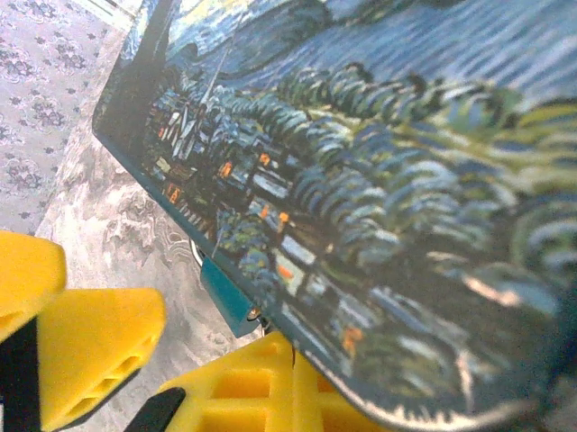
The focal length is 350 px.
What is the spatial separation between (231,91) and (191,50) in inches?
1.10

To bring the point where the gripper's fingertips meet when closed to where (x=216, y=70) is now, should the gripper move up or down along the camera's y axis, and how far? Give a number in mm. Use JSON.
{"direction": "up", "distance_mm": 68}

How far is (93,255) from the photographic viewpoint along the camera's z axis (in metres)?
0.32

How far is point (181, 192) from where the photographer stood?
76mm

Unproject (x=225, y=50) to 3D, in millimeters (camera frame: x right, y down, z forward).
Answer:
(-14, -37, 78)

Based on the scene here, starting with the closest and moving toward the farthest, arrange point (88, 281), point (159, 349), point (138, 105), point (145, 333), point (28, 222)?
point (138, 105)
point (145, 333)
point (159, 349)
point (88, 281)
point (28, 222)

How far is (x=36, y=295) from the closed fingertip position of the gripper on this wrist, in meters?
0.06

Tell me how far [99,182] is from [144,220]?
0.15 metres

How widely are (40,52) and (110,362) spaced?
0.67 metres

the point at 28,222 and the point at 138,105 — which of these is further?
the point at 28,222

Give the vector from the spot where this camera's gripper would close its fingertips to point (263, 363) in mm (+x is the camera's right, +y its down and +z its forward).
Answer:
(-7, -5, -20)

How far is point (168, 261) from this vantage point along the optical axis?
0.22m

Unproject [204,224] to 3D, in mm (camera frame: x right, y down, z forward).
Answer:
(-16, 2, 67)

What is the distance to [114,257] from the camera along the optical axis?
28.2cm

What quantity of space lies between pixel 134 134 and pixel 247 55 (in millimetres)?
49

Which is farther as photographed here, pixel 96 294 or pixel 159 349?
pixel 159 349

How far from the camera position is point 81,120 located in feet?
1.75

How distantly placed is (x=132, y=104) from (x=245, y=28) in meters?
0.06

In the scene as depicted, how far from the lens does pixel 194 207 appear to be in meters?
0.07

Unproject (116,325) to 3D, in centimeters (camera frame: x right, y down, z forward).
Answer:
(-7.0, 4.4, 14.2)

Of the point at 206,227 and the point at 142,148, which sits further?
the point at 142,148

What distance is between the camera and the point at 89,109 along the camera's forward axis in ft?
1.69

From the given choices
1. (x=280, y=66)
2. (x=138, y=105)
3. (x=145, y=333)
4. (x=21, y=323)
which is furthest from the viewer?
(x=145, y=333)

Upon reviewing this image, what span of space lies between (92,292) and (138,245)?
4.56 inches

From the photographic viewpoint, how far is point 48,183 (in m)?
0.59

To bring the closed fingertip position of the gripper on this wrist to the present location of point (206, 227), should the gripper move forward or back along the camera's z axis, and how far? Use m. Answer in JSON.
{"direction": "back", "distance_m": 0.027}

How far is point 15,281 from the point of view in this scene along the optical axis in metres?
0.08
